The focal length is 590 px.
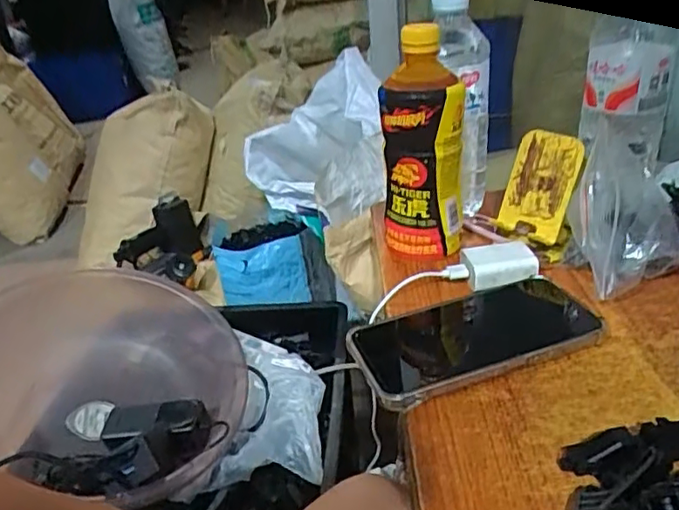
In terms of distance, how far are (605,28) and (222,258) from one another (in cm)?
68.9

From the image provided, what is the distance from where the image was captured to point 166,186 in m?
1.388

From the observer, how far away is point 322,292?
1093 millimetres

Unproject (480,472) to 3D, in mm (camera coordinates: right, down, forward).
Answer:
(77, 120, 323)

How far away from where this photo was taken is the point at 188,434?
0.780 m

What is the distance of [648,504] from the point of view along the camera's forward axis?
0.879 feet

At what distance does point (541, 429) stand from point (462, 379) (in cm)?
5.6

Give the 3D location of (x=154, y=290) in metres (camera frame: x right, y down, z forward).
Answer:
(-0.333, 0.063, 1.058)

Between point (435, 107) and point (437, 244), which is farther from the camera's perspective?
point (437, 244)

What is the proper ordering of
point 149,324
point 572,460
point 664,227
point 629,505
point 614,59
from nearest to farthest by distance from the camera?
point 629,505 < point 572,460 < point 664,227 < point 614,59 < point 149,324

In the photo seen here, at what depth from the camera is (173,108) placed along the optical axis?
1.336 m

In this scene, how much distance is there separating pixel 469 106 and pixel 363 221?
0.199m

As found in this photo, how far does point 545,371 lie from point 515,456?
76 mm

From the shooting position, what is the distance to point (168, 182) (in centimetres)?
139.0

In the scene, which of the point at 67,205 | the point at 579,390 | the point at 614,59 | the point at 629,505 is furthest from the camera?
the point at 67,205

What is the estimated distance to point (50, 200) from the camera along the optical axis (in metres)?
2.364

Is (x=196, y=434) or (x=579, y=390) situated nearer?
(x=579, y=390)

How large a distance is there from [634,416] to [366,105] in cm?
79.3

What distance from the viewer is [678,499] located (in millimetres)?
270

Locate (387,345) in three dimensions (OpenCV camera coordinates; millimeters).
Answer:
(48, 89, 578)

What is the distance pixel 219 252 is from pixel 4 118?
5.320 feet

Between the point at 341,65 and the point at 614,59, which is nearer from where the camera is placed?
the point at 614,59

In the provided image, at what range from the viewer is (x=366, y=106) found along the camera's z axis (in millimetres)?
1052
